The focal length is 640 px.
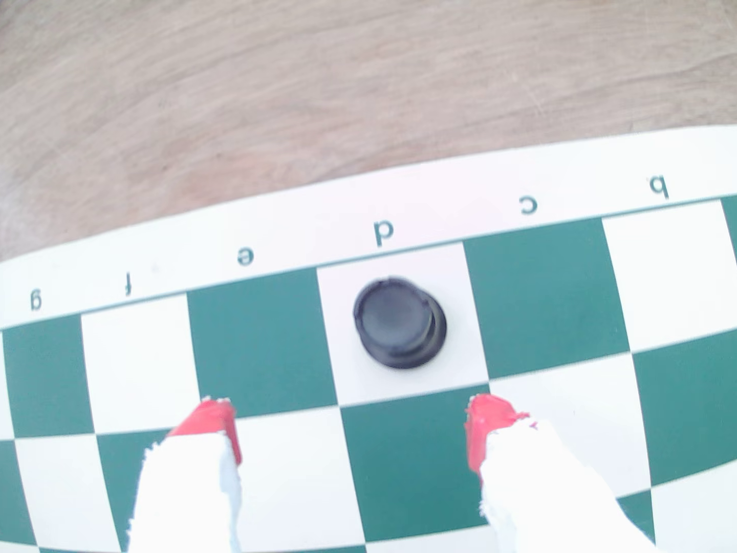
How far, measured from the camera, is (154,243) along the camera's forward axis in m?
0.17

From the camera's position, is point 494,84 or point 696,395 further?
point 494,84

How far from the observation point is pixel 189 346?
0.16 m

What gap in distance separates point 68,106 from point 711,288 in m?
0.21

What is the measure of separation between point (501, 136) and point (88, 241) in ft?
0.41

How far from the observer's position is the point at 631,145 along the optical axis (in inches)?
6.21

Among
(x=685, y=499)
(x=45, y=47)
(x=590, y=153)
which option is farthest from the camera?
(x=45, y=47)

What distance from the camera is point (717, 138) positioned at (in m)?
0.15

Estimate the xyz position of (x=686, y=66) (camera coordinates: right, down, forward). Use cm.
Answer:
(9.5, -6.5, 16.1)

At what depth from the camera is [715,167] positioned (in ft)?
0.50

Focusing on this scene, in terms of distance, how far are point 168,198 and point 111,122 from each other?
0.04 m

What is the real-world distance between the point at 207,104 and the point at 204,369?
7.8 cm

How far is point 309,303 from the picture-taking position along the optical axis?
6.35 inches

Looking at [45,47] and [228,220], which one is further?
[45,47]

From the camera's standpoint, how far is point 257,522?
0.500 feet

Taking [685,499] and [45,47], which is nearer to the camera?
[685,499]

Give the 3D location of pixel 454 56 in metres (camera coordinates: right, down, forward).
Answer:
(0.024, -0.063, 0.170)

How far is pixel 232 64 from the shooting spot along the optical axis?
7.07 inches

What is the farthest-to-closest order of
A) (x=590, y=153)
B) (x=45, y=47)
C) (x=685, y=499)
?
(x=45, y=47), (x=590, y=153), (x=685, y=499)

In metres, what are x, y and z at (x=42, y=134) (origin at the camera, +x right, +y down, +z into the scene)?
(-0.116, -0.050, 0.187)

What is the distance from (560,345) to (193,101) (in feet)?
0.42

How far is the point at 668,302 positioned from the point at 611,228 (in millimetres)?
25

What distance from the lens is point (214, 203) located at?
171 mm
